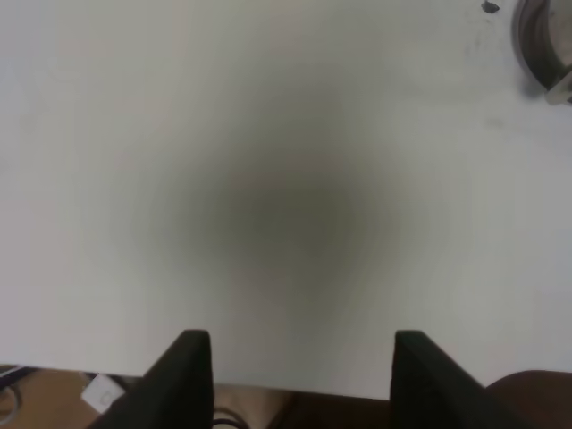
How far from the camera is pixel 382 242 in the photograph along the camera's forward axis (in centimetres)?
32.2

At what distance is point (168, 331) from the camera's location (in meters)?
0.302

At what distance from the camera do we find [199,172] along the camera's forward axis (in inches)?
12.60

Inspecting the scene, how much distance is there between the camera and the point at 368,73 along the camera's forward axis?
1.117ft

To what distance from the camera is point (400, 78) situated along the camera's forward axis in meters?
0.341

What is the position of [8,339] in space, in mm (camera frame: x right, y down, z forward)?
(-152, 65, 294)

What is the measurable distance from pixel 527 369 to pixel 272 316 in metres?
0.150

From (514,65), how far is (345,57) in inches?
4.25

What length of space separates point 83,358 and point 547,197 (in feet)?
0.937

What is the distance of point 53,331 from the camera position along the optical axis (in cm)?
29.7

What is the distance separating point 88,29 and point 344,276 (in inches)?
8.46

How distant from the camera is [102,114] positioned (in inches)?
12.70

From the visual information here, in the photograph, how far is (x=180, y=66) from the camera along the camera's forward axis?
0.332 metres

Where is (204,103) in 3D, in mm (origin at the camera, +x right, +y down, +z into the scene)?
(-52, -70, 328)

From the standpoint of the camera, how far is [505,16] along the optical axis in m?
0.353

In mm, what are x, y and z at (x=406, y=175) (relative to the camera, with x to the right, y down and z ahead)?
(70, -26, 330)

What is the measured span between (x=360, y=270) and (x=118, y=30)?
20.6 centimetres

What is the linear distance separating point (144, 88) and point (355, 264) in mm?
164
